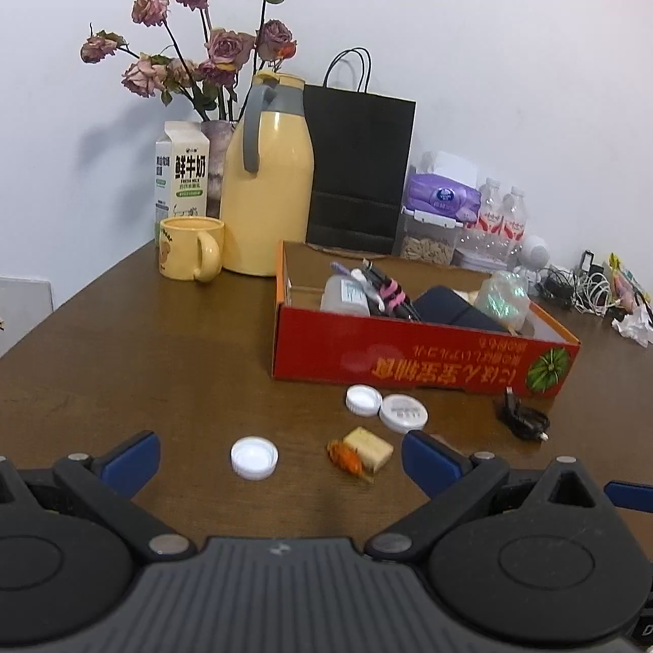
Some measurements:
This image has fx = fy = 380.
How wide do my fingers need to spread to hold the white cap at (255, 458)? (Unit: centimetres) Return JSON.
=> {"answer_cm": 3.1}
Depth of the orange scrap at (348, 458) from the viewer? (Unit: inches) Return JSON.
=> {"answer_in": 9.5}
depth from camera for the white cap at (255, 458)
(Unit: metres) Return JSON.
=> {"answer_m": 0.234}
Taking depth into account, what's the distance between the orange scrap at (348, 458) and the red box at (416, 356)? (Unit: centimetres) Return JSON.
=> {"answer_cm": 12.2}
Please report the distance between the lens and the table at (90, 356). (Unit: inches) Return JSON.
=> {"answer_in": 13.0}
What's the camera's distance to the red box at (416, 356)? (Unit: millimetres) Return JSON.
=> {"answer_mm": 314}
